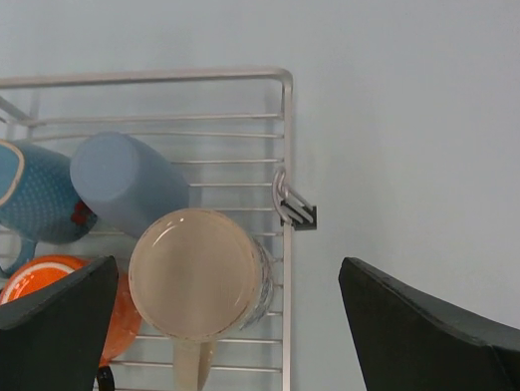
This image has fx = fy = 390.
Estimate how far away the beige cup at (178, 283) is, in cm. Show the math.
Actual size ≈ 7.1 cm
Endpoints: (135, 248), (233, 329)
Size in the image = √((233 - 135)² + (329 - 248)²) = 127 px
Depth = focal length × actual size / size in the image = 390 × 7.1 / 127 = 21.8 cm
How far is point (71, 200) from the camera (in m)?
0.327
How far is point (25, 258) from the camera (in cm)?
35.3
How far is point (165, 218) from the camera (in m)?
0.223
